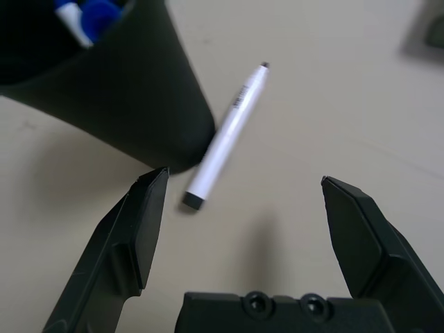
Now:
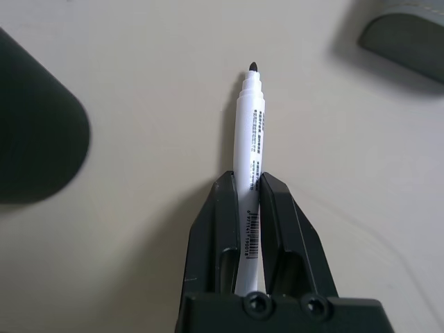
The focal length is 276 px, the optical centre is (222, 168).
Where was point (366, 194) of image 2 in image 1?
out of view
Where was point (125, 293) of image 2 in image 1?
[258, 235]
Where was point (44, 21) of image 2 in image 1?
[205, 57]
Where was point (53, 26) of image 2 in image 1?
[211, 59]
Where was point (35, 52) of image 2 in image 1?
[199, 76]
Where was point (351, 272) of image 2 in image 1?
out of view
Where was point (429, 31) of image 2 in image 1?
out of view
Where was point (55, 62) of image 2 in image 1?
[211, 80]
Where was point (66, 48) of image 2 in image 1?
[219, 71]
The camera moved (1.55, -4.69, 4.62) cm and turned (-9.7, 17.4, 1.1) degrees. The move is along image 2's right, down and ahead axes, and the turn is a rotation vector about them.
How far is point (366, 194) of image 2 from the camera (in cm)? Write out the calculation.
Match in image 1: out of view, so can't triangulate
Estimated depth ~ 13.5 cm
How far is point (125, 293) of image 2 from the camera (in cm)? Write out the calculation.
Match in image 1: (258, 235)
Lens distortion: small
Without the rotation = (258, 235) rotated by (9.7, -17.4, -1.1) degrees = (174, 187)
Shift in y = 187 - 293 = -106 px
Pixels from centre = 187 - 168 = 19 px
Depth = (focal length * move down - pixels from centre * move ahead) / shift = (276 * (-4.69) - 19 * 4.62) / (-106) = (-1294.44 - 87.78) / (-106) = -1382.22 / (-106) = 13.0 cm
